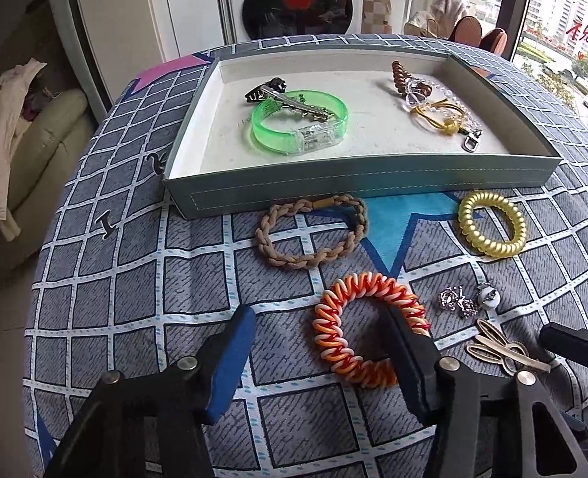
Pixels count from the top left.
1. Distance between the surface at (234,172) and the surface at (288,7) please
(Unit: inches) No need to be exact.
47 in
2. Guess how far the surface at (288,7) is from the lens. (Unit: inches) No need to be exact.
34 in
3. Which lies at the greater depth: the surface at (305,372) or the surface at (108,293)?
The surface at (108,293)
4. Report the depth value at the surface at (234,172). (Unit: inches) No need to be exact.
5 in
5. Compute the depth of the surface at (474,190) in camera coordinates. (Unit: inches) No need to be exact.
6 in
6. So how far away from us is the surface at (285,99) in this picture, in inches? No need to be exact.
8 in
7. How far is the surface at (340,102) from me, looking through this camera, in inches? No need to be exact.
8 in
